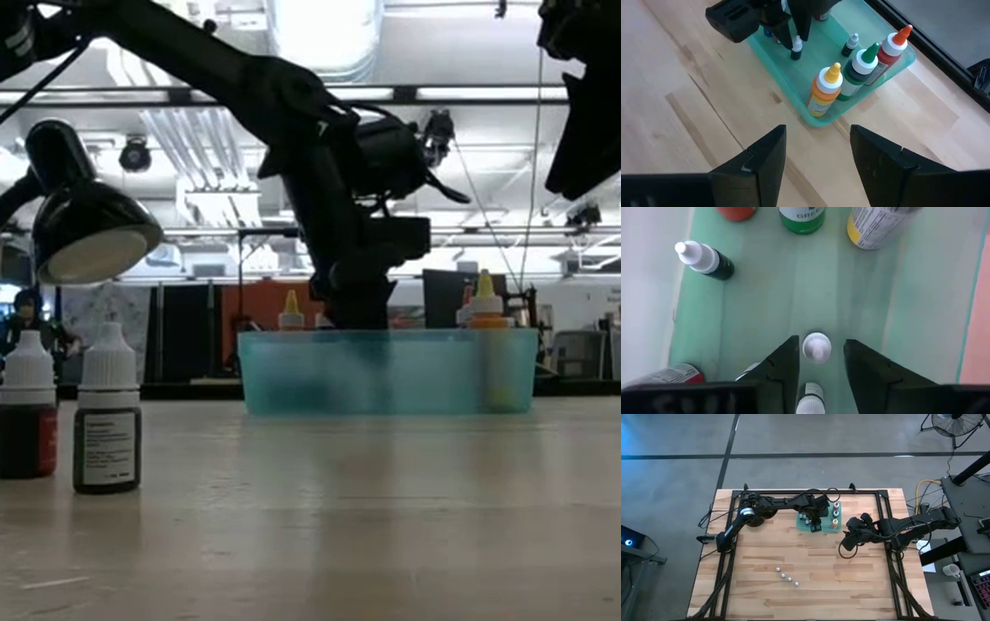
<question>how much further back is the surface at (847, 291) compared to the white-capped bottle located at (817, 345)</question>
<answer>about 1.7 inches</answer>
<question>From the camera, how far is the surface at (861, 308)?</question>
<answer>about 5.6 inches</answer>
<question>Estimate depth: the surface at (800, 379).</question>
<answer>about 5.6 inches</answer>
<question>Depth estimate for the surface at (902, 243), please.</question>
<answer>about 5.6 inches</answer>
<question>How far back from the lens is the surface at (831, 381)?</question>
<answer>about 5.6 inches</answer>
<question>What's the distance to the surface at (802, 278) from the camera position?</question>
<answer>about 5.6 inches</answer>
